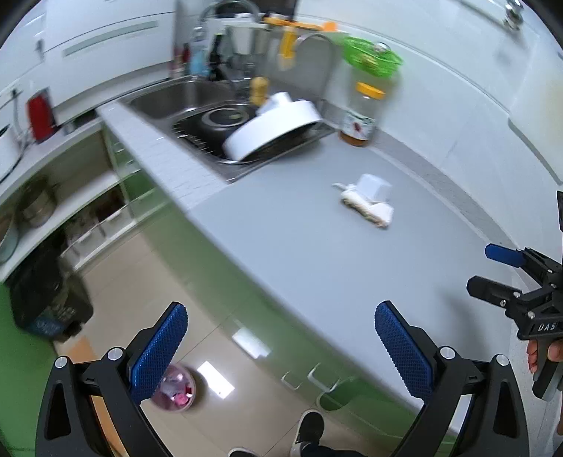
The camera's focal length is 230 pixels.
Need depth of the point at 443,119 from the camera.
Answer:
Looks like 43.4 cm.
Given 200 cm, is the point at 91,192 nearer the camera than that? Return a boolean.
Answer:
true
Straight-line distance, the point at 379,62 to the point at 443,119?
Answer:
Around 22.3 cm.
